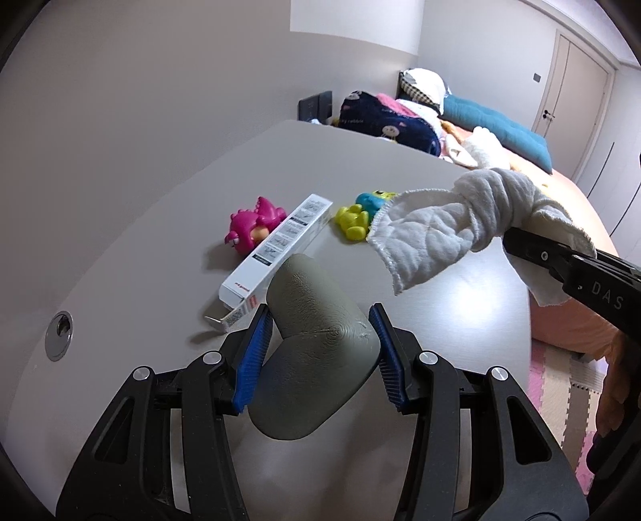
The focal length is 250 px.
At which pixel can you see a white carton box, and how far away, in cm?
(280, 249), 20.9 cm

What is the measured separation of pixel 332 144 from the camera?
417mm

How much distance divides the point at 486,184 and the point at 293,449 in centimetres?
21.1

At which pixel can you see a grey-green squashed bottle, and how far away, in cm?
[316,353], 8.2 cm

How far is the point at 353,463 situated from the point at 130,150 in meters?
0.381

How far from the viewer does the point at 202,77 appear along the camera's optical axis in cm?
25.2

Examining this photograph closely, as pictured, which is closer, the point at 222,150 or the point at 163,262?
the point at 163,262

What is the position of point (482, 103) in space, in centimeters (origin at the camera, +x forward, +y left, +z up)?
(195.6, -181.0, 172.6)

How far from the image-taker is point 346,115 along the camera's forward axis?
612mm

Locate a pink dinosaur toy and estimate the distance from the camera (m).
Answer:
(256, 230), 0.218 m

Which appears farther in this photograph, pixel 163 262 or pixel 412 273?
pixel 163 262

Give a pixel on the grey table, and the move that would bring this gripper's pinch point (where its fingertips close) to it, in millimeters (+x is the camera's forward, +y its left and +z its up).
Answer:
(160, 256), offset (99, 177, 34)

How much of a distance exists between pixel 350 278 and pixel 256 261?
3.38 inches

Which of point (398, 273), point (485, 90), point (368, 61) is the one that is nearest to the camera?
point (398, 273)

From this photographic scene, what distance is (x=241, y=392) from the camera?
0.226 feet

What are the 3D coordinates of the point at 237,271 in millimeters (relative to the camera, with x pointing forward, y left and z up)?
(191, 68, -12)

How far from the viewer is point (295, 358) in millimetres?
84

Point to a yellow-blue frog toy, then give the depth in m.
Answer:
[360,212], 0.259 m

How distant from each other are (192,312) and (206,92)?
307mm

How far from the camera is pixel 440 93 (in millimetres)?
1435

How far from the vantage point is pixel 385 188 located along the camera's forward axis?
329 millimetres

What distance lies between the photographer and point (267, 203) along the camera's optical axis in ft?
0.795
